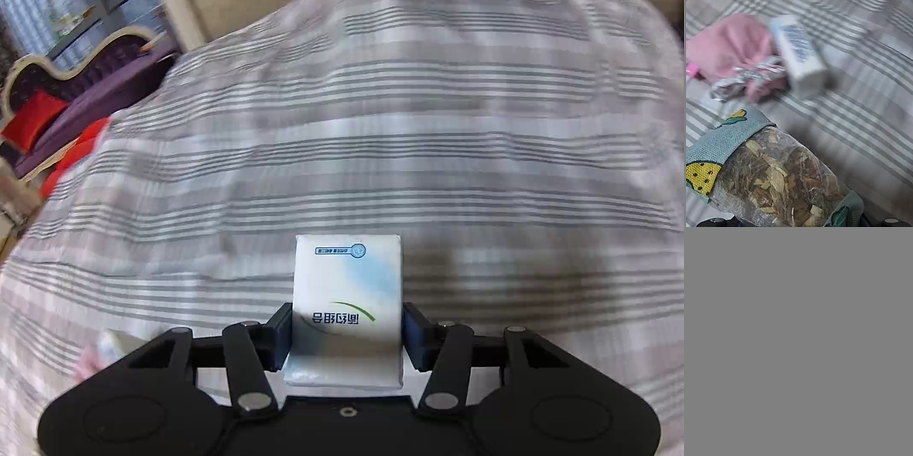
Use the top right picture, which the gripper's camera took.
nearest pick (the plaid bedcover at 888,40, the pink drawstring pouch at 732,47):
pink drawstring pouch
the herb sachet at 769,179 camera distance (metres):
0.111
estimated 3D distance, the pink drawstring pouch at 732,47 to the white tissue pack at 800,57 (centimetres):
6.6
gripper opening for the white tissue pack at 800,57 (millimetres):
34
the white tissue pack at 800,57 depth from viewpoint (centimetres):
20.4
